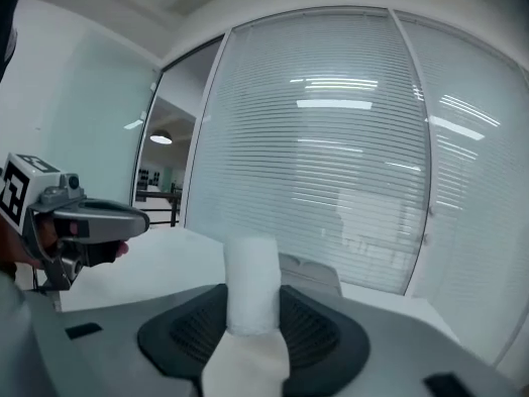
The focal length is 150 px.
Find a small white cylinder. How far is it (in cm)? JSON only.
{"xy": [252, 271], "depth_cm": 9.6}
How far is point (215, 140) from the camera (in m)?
0.754
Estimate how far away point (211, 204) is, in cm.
76.9
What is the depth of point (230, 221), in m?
0.721
